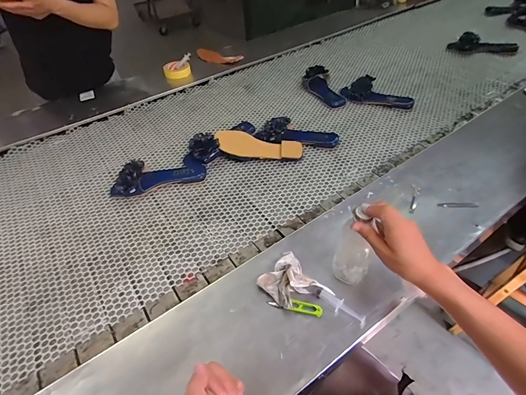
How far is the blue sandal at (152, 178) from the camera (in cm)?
87.0
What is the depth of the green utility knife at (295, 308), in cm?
57.7
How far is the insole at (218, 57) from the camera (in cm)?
140.1
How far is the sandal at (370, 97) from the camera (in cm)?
110.9
